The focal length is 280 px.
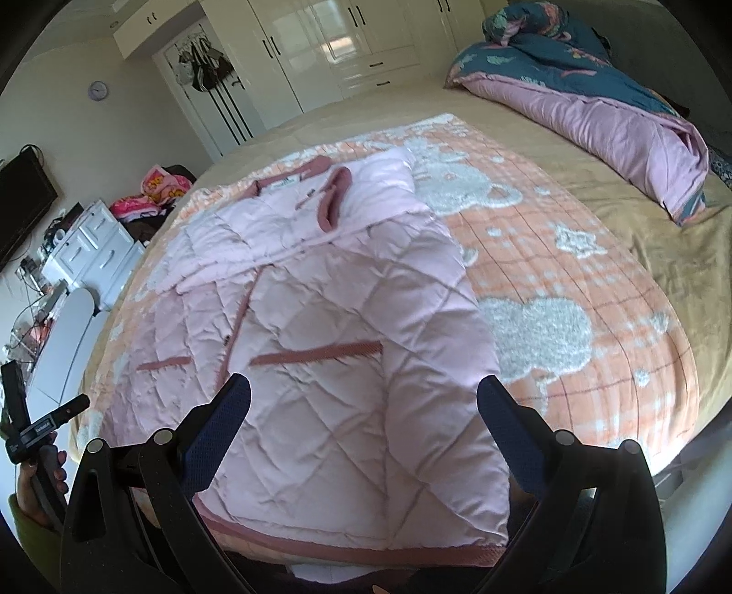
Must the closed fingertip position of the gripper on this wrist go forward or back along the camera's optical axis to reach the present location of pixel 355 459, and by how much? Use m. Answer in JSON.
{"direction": "forward", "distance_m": 0.046}

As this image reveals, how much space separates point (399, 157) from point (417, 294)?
281mm

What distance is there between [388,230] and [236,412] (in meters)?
0.282

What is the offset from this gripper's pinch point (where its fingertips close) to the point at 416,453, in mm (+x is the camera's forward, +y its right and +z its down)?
(32, 33, 64)

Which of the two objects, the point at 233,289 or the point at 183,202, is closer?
the point at 233,289

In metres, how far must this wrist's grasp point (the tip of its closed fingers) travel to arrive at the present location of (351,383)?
0.096

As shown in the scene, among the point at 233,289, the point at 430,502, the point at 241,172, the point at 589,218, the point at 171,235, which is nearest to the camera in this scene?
the point at 430,502

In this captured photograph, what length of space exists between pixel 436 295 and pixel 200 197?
856mm

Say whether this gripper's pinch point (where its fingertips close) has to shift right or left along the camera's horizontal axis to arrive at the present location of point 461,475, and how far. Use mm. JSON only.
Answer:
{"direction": "right", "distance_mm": 56}

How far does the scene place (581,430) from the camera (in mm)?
147

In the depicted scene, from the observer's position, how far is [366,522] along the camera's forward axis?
14.6cm

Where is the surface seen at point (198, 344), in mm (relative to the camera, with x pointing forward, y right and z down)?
(317, -216, 57)

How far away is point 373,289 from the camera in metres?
0.276

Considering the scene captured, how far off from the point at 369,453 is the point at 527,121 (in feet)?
2.689

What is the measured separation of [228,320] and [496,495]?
0.339 metres

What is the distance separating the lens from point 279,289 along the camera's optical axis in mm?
338

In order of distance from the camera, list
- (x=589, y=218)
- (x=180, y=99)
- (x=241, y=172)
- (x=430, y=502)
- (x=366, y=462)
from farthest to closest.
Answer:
(x=180, y=99) → (x=241, y=172) → (x=589, y=218) → (x=366, y=462) → (x=430, y=502)

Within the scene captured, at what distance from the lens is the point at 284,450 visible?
0.193 m

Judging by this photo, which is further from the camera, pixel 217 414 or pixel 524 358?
pixel 524 358

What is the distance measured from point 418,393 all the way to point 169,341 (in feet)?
1.191

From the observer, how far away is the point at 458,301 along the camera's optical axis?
0.229m

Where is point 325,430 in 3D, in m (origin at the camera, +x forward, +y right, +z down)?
(0.197, -0.030, 0.100)

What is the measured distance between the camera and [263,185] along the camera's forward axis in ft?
1.970

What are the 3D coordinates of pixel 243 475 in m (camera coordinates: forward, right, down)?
(0.187, -0.101, 0.148)

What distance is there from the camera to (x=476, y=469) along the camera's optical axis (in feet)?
0.436

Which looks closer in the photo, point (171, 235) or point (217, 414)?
point (217, 414)

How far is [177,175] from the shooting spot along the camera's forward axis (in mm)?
1792
